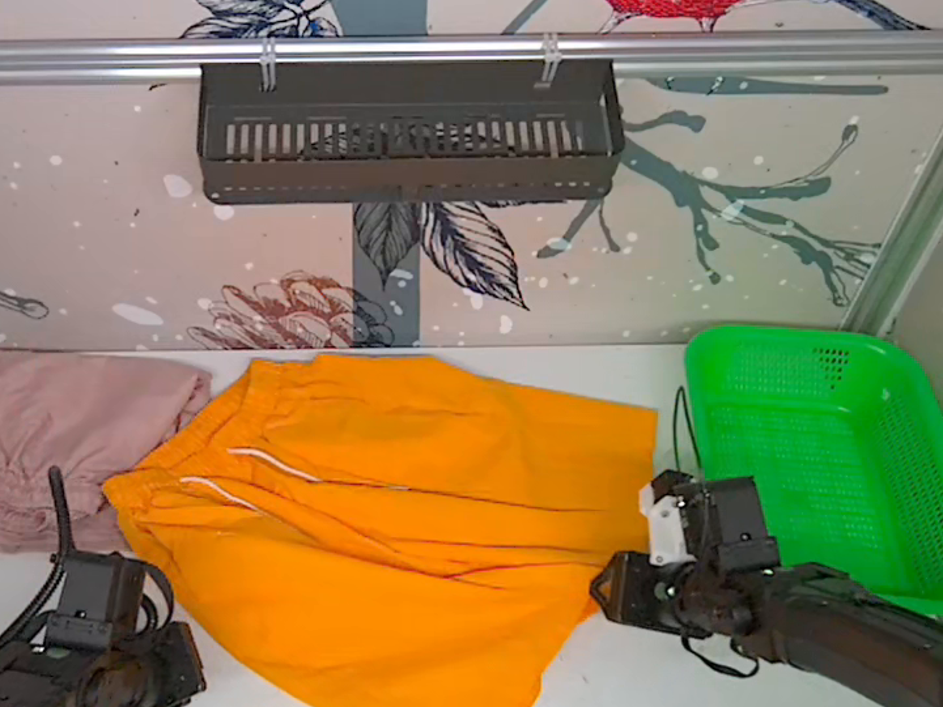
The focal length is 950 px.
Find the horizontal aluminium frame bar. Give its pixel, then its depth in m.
(226, 60), 0.916 m
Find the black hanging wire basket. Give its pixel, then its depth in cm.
(318, 132), 107.6 cm
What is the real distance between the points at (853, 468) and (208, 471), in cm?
74.7
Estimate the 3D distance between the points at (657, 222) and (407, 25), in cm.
38.4
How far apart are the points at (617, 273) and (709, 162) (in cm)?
17.5
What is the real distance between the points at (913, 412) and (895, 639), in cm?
60.1
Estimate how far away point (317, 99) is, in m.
0.940
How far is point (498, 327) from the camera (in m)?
1.248
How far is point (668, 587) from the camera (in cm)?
81.8
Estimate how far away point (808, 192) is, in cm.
109.3
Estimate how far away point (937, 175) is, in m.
1.041
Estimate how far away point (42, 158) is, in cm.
105.8
